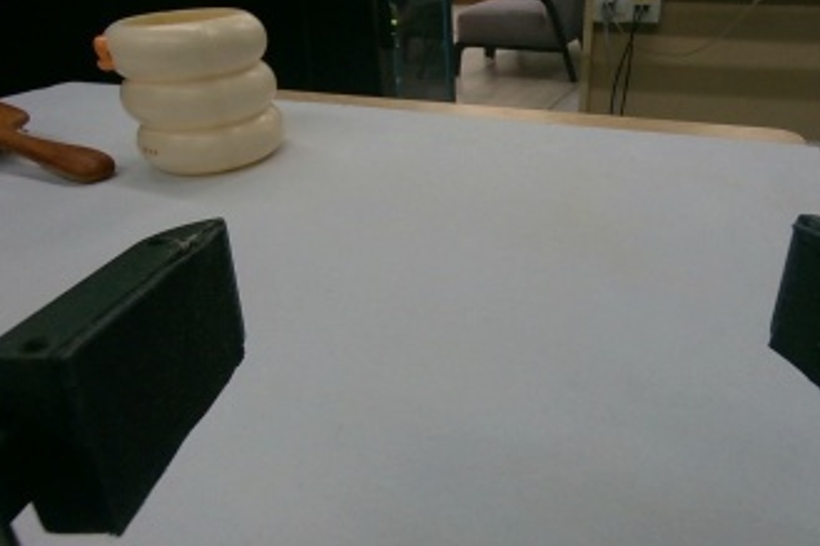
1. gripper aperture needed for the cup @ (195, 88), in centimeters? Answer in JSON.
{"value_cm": 10.0}
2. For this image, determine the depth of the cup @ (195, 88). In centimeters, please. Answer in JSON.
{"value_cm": 35.0}
